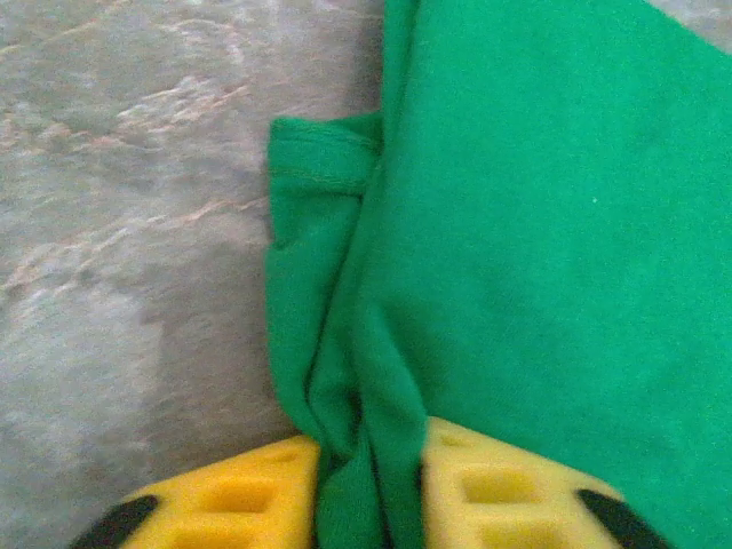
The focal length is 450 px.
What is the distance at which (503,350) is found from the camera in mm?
103

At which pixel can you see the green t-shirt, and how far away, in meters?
(538,229), 0.108 meters

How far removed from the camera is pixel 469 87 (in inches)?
3.99

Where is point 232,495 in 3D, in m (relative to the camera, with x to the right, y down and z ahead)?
(-0.020, 0.035, 0.072)

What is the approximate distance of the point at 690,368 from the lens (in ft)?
0.39

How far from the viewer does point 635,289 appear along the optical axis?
0.385ft

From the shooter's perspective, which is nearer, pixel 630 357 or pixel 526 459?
pixel 526 459

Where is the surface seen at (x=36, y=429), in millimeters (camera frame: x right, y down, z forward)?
(-58, 28, 80)

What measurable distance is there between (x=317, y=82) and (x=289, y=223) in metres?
0.03

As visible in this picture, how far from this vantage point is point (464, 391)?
9.9 cm

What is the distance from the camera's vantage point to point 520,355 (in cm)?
10.5

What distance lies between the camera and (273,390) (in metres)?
0.09

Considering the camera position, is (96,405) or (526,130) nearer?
(96,405)

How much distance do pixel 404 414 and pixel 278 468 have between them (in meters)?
0.03

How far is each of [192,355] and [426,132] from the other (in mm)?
67

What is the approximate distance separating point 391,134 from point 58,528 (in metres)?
0.10

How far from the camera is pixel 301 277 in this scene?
0.293ft

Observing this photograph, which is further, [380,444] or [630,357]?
[630,357]
